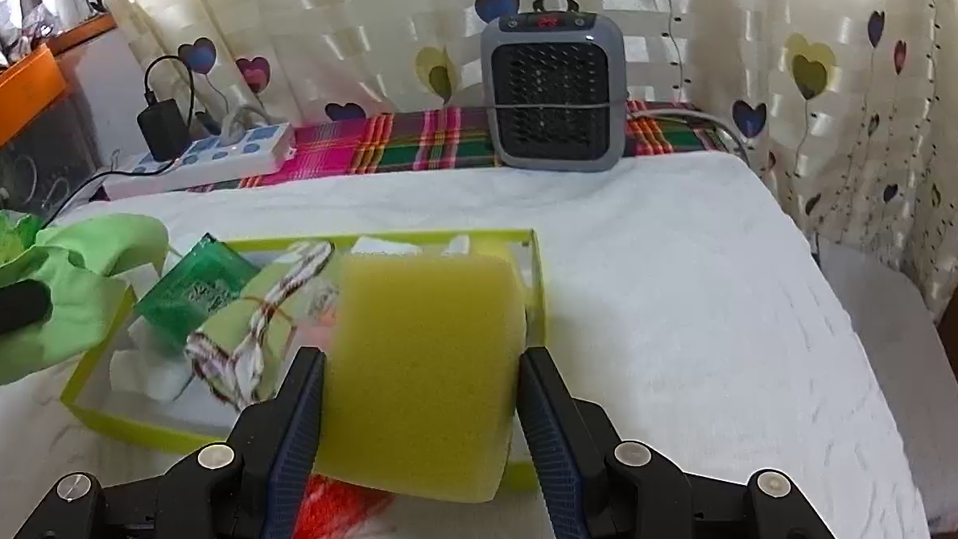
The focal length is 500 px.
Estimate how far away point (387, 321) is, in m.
0.109
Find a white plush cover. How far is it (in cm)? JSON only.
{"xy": [691, 307], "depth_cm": 26.5}
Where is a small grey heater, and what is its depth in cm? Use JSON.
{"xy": [552, 67], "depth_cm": 36.3}
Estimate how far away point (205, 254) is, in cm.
31.5
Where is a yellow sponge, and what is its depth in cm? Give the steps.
Position in the image: (427, 343)
Opposite edges: (329, 357), (514, 385)
Span in the image = sqrt((514 - 329)^2 + (385 - 357)^2) = 187 px
Physical span ≈ 4.1 cm
Distance from the camera = focal length * physical span / span in the image = 500 * 4.1 / 187 = 11.0 cm
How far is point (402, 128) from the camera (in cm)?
54.6
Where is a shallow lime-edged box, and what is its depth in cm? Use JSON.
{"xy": [123, 424], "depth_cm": 22.4}
